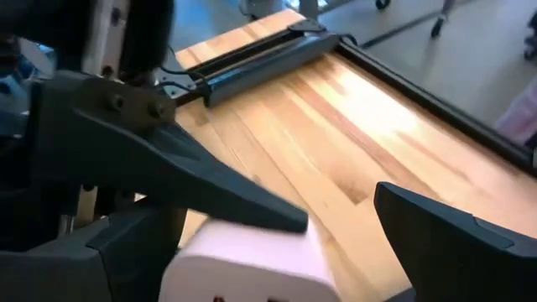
### State the lateral offset of the charger with respect to the gripper tips. (in cm) Digits only. Count right as positive.
-1.4

